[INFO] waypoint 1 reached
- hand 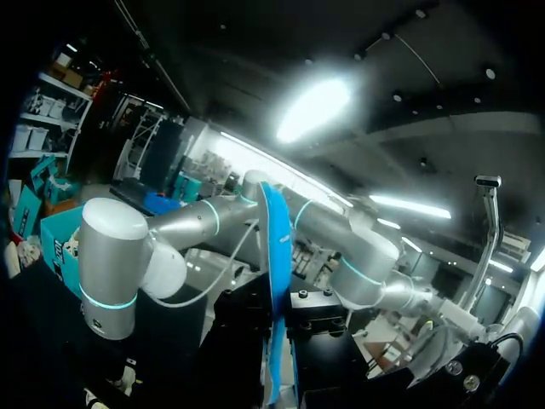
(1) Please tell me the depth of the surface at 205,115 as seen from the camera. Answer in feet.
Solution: approximately 16.5ft
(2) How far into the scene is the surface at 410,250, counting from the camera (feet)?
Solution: approximately 16.5ft
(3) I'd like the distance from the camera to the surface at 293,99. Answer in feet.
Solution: approximately 9.9ft
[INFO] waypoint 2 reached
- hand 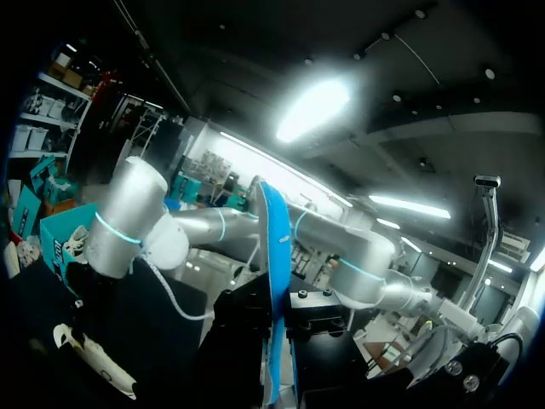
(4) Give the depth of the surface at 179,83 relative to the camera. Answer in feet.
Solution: approximately 11.8ft
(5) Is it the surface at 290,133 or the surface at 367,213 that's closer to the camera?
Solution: the surface at 290,133
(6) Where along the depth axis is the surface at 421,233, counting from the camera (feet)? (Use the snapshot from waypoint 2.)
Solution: approximately 15.9ft
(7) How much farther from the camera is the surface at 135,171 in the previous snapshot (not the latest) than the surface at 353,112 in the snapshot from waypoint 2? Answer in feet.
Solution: 2.4ft
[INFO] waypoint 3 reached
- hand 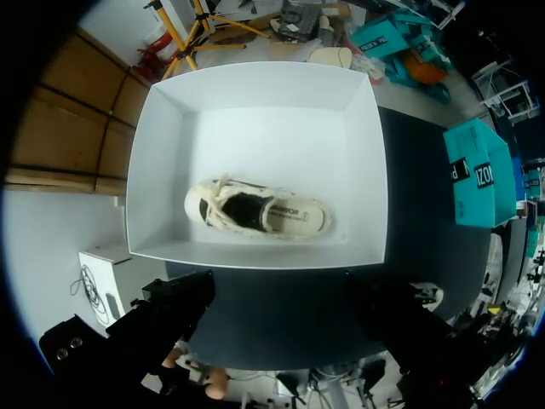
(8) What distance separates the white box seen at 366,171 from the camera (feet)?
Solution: approximately 0.8ft
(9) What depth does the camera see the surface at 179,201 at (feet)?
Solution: approximately 1.1ft
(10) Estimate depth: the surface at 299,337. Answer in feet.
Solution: approximately 1.1ft
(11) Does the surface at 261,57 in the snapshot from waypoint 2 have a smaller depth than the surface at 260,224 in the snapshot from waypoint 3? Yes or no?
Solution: no
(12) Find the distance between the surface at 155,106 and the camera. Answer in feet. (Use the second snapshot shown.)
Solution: approximately 12.4ft
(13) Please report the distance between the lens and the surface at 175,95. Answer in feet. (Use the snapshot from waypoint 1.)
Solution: approximately 13.8ft
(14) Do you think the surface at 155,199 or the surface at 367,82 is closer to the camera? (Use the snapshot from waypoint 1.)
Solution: the surface at 155,199
